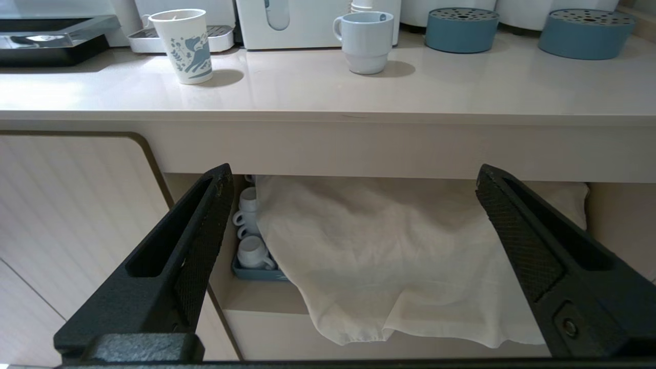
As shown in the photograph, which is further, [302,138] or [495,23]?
[495,23]

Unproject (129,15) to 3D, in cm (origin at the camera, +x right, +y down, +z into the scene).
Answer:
(-38.8, -33.9, 65.3)

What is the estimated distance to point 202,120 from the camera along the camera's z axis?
437 millimetres

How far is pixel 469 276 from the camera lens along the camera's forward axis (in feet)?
2.277

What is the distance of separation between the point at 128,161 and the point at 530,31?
76.4cm

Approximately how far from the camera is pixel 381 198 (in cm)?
70.6

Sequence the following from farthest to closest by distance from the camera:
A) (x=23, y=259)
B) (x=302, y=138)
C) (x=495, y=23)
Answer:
1. (x=23, y=259)
2. (x=495, y=23)
3. (x=302, y=138)

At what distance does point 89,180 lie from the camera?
20.09 inches

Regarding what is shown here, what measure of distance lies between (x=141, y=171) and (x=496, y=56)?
23.47 inches

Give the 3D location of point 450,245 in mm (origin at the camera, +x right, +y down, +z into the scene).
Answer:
(252, 120, 683)

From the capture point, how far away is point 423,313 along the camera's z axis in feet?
2.364

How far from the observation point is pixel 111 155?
474mm

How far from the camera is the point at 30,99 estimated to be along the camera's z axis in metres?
0.477

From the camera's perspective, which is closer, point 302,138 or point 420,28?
point 302,138

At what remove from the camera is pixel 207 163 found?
0.485 m

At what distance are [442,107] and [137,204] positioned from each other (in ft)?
1.582

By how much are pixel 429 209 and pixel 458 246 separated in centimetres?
9.5

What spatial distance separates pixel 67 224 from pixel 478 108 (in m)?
0.692

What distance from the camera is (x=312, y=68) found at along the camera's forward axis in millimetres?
533

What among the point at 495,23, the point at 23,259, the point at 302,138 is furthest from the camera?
the point at 23,259

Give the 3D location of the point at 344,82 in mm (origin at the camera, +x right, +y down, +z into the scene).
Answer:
(24, -153, 485)

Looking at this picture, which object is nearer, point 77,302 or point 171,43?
point 171,43

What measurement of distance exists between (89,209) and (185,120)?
0.274m
